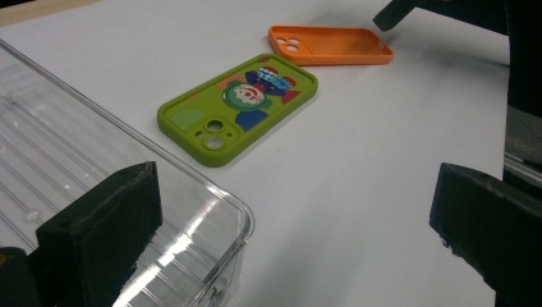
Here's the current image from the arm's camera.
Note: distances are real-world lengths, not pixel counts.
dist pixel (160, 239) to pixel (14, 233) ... 8.2 cm.
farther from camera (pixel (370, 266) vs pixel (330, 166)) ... Pixel (330, 166).
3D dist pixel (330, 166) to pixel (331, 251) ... 7.1 cm.
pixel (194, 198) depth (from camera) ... 19.2 cm.
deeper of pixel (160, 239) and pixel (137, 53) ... Pixel (137, 53).
